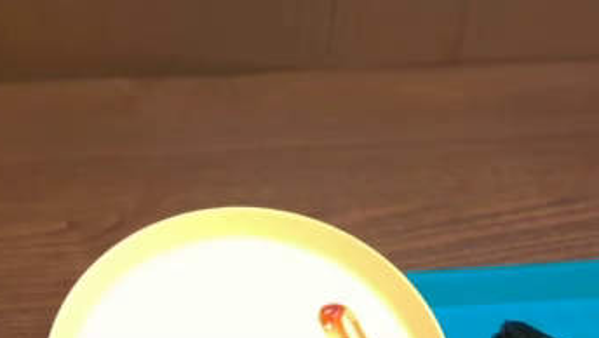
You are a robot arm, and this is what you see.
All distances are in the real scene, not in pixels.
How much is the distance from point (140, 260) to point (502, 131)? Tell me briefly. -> ~36.6 cm
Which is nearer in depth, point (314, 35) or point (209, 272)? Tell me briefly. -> Looks like point (209, 272).
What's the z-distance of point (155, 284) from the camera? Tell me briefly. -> Looks like 30.2 cm.
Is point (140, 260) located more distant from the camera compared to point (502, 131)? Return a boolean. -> False
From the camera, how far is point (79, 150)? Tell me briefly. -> The depth is 46.9 cm.
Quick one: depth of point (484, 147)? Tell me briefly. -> Approximately 51.2 cm.
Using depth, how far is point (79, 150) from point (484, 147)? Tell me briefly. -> It comes to 35.0 cm.
